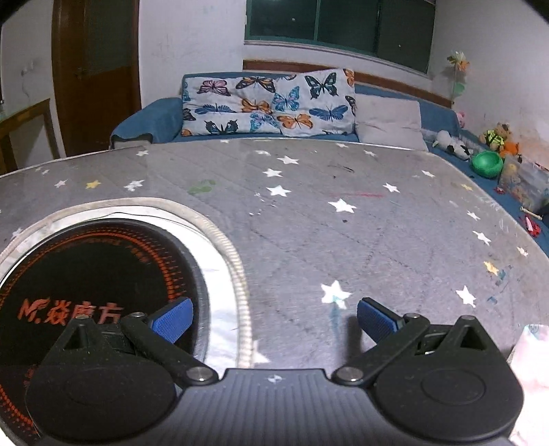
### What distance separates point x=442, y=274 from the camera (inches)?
Depth: 7.7 in.

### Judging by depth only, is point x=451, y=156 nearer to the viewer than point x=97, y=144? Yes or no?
Yes.

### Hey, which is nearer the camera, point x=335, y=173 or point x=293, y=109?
I'd say point x=335, y=173.

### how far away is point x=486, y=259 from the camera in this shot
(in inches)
About 8.4 in from the camera.

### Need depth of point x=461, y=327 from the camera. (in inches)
Roughly 2.8 in.

